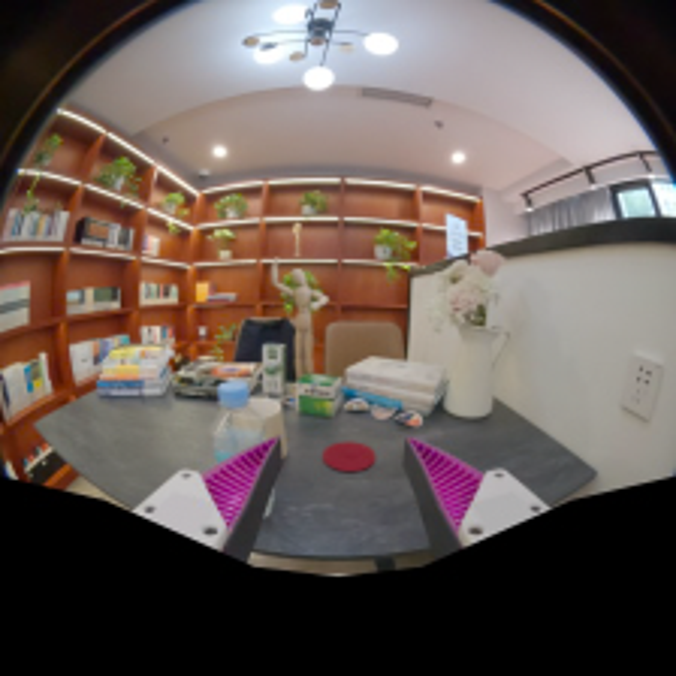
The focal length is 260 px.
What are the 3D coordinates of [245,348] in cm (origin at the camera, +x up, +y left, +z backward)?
(-6.1, 47.4, -127.6)

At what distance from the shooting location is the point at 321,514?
27.2cm

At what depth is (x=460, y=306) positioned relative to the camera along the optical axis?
0.48 metres

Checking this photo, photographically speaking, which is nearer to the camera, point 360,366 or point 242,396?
point 242,396

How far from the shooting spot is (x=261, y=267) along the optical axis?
2527 millimetres

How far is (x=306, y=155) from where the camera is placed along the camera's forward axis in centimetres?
209.3

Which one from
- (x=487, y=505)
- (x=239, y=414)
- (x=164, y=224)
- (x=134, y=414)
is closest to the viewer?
(x=487, y=505)

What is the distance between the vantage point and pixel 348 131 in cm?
167.7

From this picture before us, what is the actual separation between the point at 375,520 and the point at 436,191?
295.7cm

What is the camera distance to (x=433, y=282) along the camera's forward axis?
118.4 centimetres

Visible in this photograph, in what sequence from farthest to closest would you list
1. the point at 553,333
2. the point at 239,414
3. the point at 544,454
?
1. the point at 553,333
2. the point at 544,454
3. the point at 239,414

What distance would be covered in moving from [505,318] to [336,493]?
60.1 centimetres

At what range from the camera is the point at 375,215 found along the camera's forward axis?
2.59 meters

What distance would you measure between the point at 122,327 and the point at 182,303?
98.5 cm

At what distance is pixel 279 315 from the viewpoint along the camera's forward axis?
2.77 m

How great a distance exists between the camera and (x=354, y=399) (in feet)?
2.12

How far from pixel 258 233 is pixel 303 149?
103.7 centimetres

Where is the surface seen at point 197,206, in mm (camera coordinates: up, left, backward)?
(1427, 1562, -2328)

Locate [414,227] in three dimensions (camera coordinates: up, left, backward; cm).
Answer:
(113.0, -78.2, -250.4)

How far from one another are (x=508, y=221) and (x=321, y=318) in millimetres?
2441

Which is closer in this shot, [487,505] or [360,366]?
[487,505]

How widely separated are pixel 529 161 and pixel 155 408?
300.1 centimetres

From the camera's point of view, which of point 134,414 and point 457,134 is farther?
point 457,134
